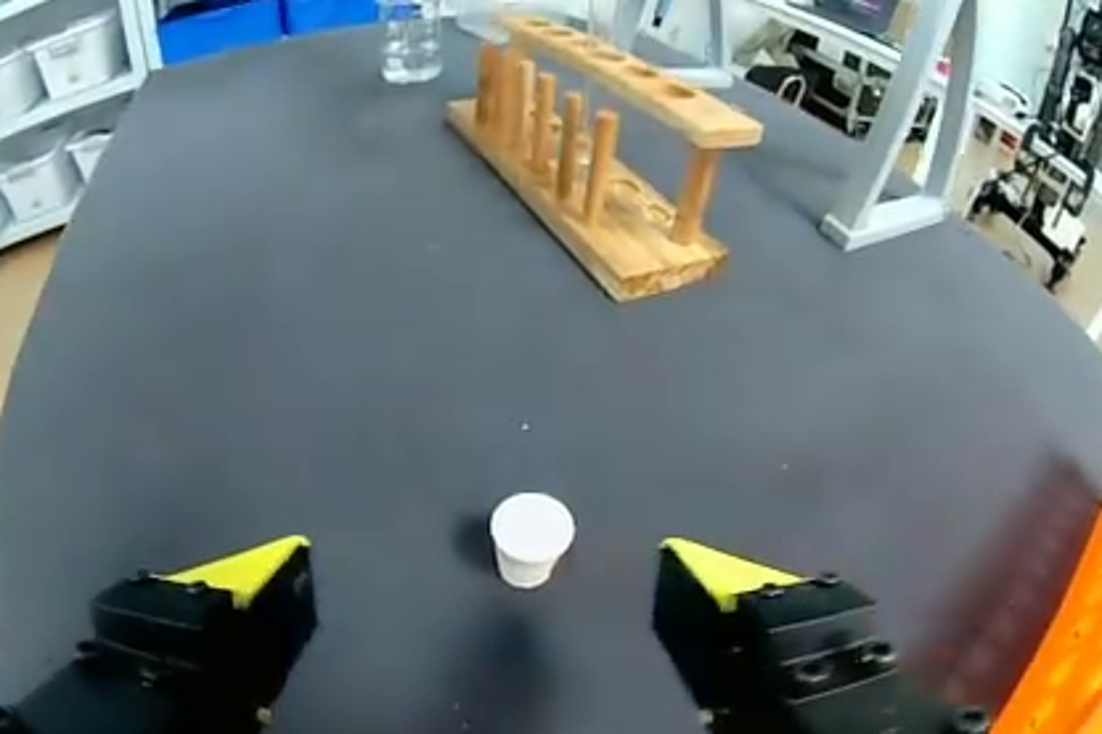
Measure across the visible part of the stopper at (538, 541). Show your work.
Actual size ~ 2.2 cm
Opposite edges: (491, 541), (573, 541)
Apparent size = 573 - 491 = 82 px
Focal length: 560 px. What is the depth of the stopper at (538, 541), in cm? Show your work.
Depth = focal length * actual size / apparent size = 560 * 2.2 / 82 = 15.0 cm
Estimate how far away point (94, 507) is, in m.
0.17
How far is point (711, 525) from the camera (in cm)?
17.2
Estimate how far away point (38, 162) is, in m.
1.44
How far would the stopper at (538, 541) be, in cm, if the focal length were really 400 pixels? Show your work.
Depth = focal length * actual size / apparent size = 400 * 2.2 / 82 = 10.7 cm
